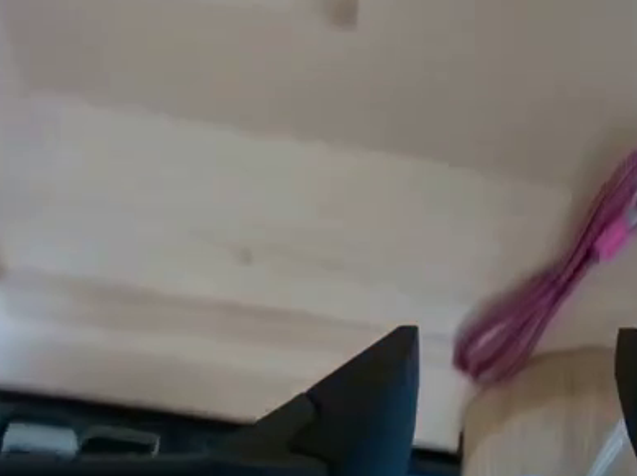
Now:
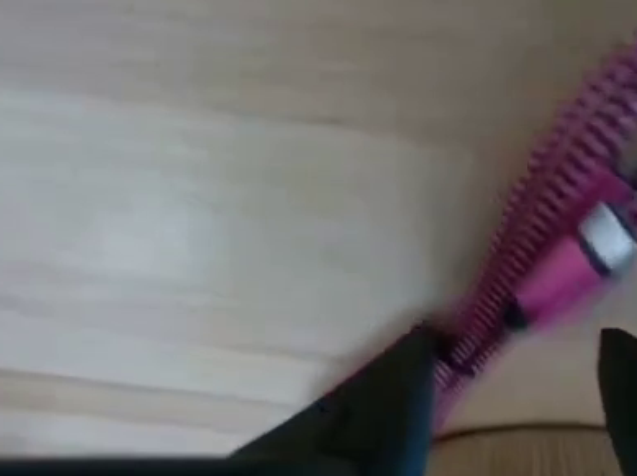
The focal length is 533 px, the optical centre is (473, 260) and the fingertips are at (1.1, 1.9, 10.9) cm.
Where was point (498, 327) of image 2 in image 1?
[583, 262]
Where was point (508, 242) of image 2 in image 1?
[593, 222]
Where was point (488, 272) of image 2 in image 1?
[582, 236]
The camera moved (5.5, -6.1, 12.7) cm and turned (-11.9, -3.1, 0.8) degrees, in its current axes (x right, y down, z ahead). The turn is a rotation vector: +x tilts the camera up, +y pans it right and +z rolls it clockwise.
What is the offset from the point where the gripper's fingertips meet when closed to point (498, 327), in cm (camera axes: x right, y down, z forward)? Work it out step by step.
Same point in image 1: (583, 262)
Lens distortion: small
Corrected for the turn = (583, 262) rotated by (11.9, 3.1, -0.8) degrees = (615, 147)
Disparity in y = 147 - 327 = -180 px
Pixels from centre = 147 - 260 = -113 px
Depth = (focal length * move down - pixels from centre * move ahead) / disparity = (533 * (-6.1) - (-113) * 12.7) / (-180) = (-3251.3 - (-1435.1)) / (-180) = -1816.2 / (-180) = 10.1 cm
Right of the camera = (x - centre x) * depth / focal length = (498 - 473) * 10.1 / 533 = 0.5 cm
Down from the camera = (y - centre y) * depth / focal length = (327 - 260) * 10.1 / 533 = 1.3 cm
From the fingertips = (right, down, depth) - fingertips = (0.5, 1.3, 10.1) - (1.1, 1.9, 10.9) = (-0.6, -0.6, -0.8) cm
Between the fingers? yes
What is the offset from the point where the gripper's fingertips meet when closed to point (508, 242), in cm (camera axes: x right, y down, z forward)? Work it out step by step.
Same point in image 1: (593, 222)
Lens distortion: small
Corrected for the turn = (593, 222) rotated by (11.9, 3.1, -0.8) degrees = (628, 104)
Disparity in y = 104 - 242 = -138 px
Pixels from centre = 104 - 260 = -156 px
Depth = (focal length * move down - pixels from centre * move ahead) / disparity = (533 * (-6.1) - (-156) * 12.7) / (-138) = (-3251.3 - (-1981.2)) / (-138) = -1270.1 / (-138) = 9.2 cm
Right of the camera = (x - centre x) * depth / focal length = (508 - 473) * 9.2 / 533 = 0.6 cm
Down from the camera = (y - centre y) * depth / focal length = (242 - 260) * 9.2 / 533 = -0.3 cm
From the fingertips = (right, down, depth) - fingertips = (0.6, -0.3, 9.2) - (1.1, 1.9, 10.9) = (-0.5, -2.2, -1.7) cm
Between the fingers? no
